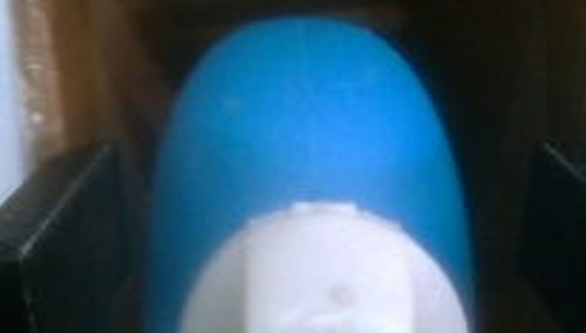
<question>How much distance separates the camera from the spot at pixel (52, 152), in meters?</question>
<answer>The camera is 0.085 m from the spot at pixel (52, 152).</answer>
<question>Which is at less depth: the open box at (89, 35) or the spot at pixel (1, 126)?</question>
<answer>Closer: the open box at (89, 35)</answer>
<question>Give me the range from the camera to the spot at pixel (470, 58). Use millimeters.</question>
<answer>160 mm, roughly.</answer>
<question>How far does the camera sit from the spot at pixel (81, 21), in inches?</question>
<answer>Estimated at 4.4 in.</answer>
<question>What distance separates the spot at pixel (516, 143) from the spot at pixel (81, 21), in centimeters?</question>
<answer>That's roughly 8.9 cm.</answer>
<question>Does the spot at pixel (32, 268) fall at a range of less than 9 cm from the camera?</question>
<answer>Yes</answer>
